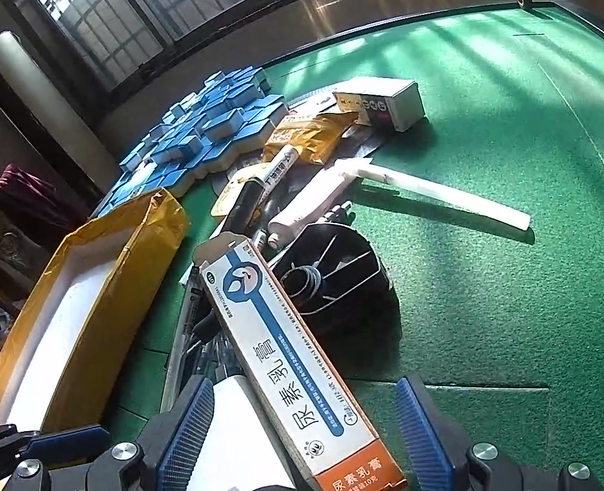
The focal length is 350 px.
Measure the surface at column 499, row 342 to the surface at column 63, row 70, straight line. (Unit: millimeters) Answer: roughly 2294 mm
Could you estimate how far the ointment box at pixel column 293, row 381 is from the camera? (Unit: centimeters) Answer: roughly 12.8 cm
